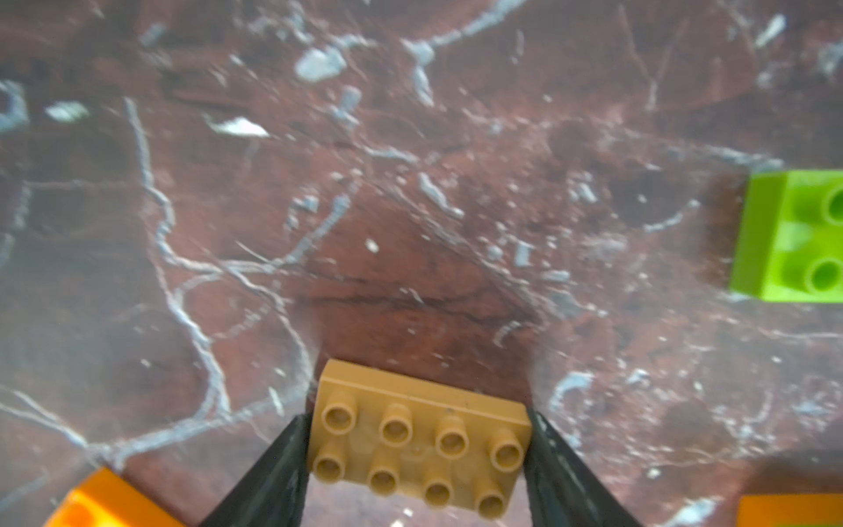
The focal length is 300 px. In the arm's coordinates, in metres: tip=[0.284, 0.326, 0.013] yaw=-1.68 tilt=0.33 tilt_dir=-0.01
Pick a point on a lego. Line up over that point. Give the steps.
Lego: at (408, 436)
Going straight down, the gripper lands at: (416, 427)
Gap right in the picture ≈ -0.002 m
Gap up in the picture ≈ 0.008 m (measured parallel to the ground, though from here the point appears below the landing spot)
Picture right, in the arm's axes = (cos(yaw), sin(yaw)) = (cos(-1.68), sin(-1.68)) = (-0.109, -0.994)
Picture up, in the arm's axes = (-sin(yaw), cos(yaw)) = (0.994, -0.109)
Move = gap right × picture right + gap up × picture up = -0.002 × (-0.109, -0.994) + 0.008 × (0.994, -0.109) = (0.008, 0.001) m
Goal = tip + move = (0.284, 0.326) + (0.008, 0.001) = (0.292, 0.327) m
Distance to move = √(0.008² + 0.001²) = 0.008 m
Lined up already (within 0.02 m)? 0.008 < 0.02, so yes
